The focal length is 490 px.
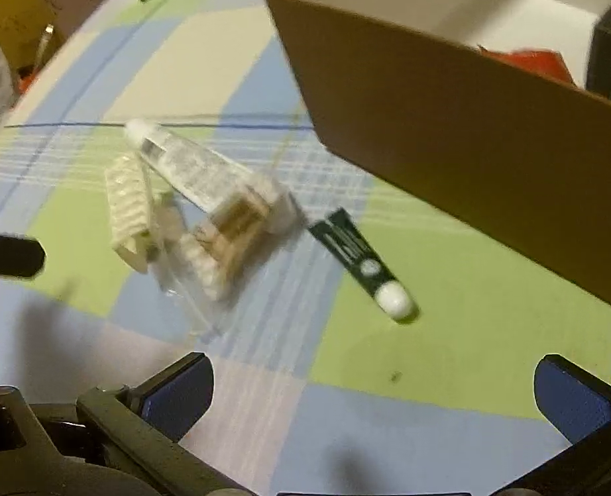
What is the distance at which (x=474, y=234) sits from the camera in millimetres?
254

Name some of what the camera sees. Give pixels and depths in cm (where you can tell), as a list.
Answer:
- dark green tube (364, 263): 25.0 cm
- brown cardboard box (539, 171): 18.0 cm
- red sachet (527, 59)

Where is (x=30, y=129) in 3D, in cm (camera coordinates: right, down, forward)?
(-31.3, -12.9, 48.4)

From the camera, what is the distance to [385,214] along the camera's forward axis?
0.279m

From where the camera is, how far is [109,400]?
87mm

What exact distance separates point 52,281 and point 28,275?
5.76 inches

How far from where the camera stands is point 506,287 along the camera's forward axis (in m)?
0.231

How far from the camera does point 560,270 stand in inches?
8.70

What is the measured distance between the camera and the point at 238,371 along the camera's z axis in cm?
25.2

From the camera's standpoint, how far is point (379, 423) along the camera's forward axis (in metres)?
0.214

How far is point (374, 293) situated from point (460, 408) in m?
0.071

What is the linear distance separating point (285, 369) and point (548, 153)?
16.0 cm

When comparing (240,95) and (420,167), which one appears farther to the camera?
(240,95)

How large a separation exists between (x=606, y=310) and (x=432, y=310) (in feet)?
0.288

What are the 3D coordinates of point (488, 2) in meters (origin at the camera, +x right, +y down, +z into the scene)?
(0.147, -0.207, 0.358)

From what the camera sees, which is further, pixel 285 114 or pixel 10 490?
pixel 285 114

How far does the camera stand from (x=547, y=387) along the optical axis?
11.2cm

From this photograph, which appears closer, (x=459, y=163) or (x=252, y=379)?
(x=459, y=163)
